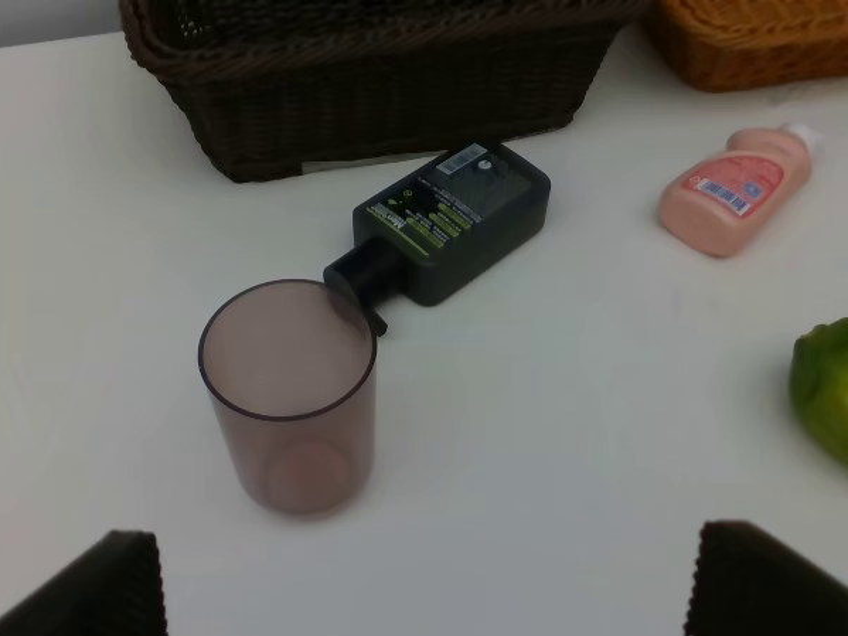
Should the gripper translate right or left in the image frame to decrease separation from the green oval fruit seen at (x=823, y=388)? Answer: Right
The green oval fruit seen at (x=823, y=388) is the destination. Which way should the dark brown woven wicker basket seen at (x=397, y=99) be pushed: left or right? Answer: Right
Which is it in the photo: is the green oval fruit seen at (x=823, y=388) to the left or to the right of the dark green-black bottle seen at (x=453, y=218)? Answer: Right
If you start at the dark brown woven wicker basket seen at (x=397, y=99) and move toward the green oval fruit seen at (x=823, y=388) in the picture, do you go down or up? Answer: Down
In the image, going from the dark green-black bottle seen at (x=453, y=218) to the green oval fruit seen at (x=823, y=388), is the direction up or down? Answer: Down
